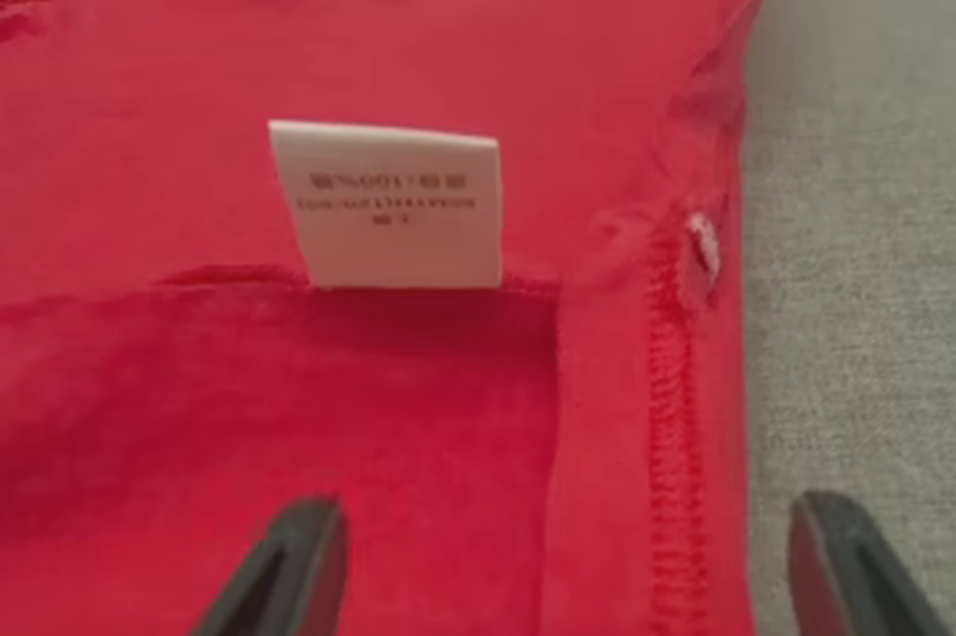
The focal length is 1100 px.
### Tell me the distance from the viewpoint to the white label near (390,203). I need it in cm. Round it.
Looks like 13 cm.

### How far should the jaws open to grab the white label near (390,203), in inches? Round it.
About 1 in, judging by the image.

